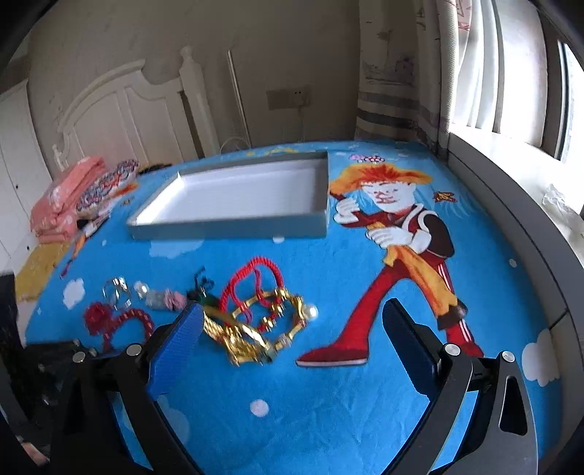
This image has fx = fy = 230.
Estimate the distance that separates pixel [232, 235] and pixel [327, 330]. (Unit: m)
The distance from pixel [232, 235] to pixel [327, 330] is 0.151 m.
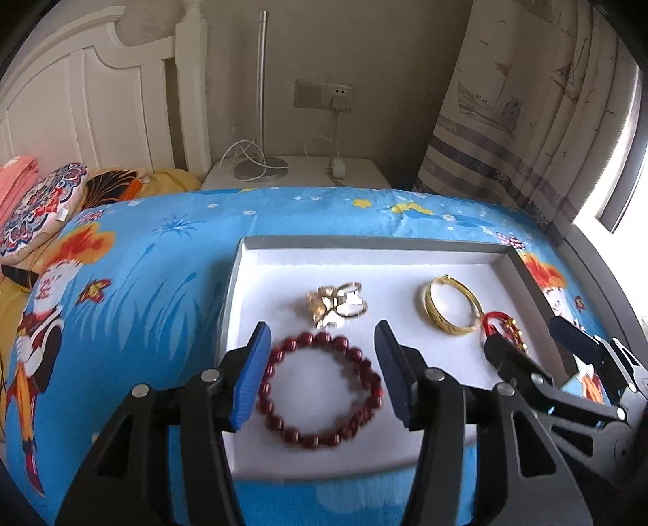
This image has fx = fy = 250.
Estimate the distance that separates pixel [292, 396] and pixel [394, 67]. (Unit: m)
The distance from pixel [292, 396] to pixel [394, 67] is 0.825 m.
